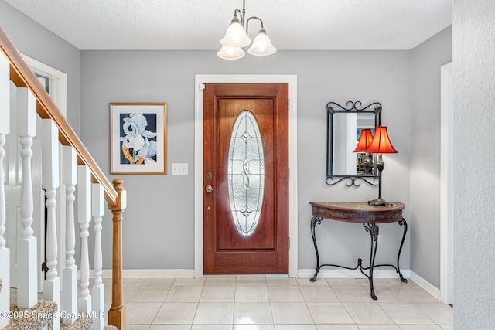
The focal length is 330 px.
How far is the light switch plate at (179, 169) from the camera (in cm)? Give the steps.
Edge pixels: (171, 169), (188, 169)
True size ≈ 17.7 cm
Size in pixels = 188 - 171 = 17 px
Distance = focal length · true size / size in pixels = 330 · 17.7 / 17 = 343.6 cm
